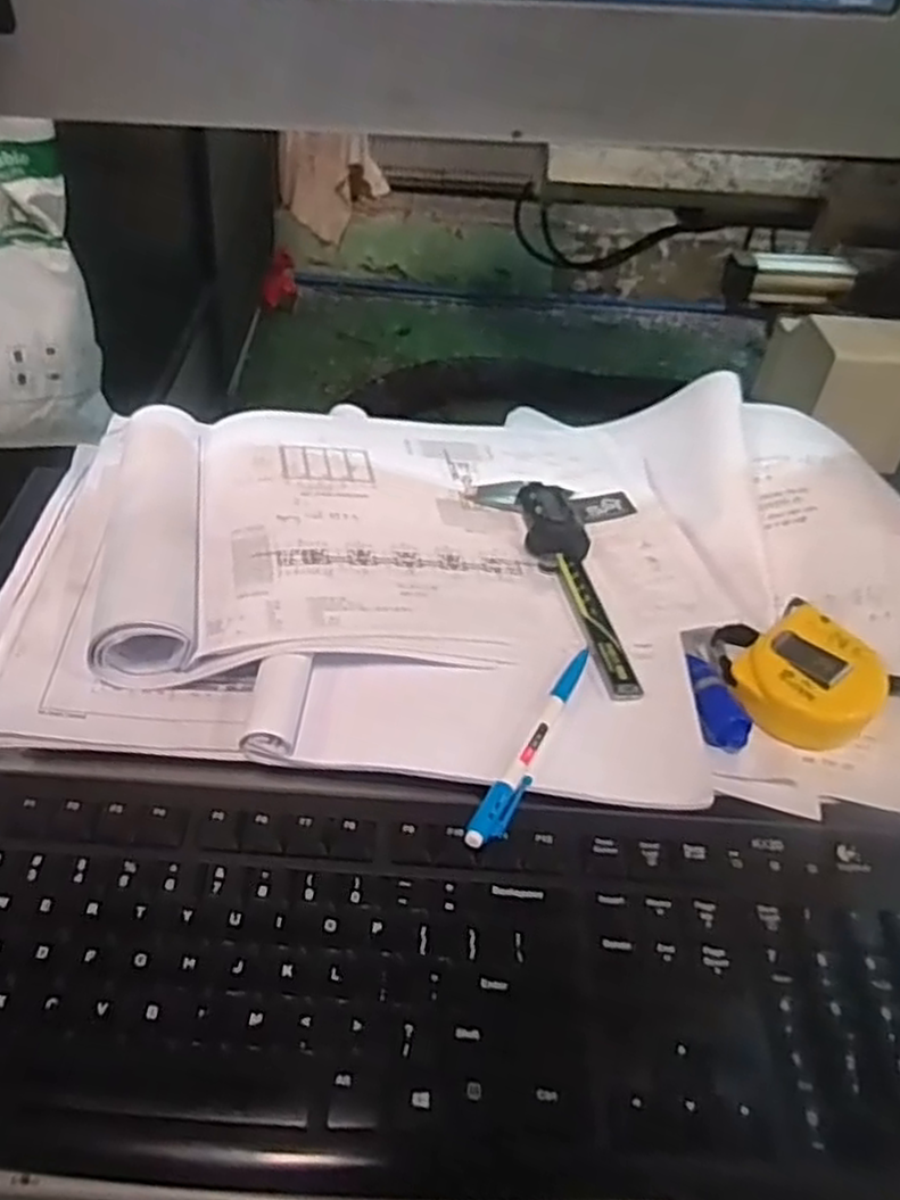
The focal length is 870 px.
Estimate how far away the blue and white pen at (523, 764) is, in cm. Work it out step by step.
Opposite edges: (588, 651), (472, 850)
Actual span parallel to the image plane ≈ 10.5 cm
Span in the image = √((588 − 472)² + (850 − 651)²) = 230 px
Depth = focal length × actual span ÷ span in the image = 870 × 10.5 ÷ 230 = 39.7 cm
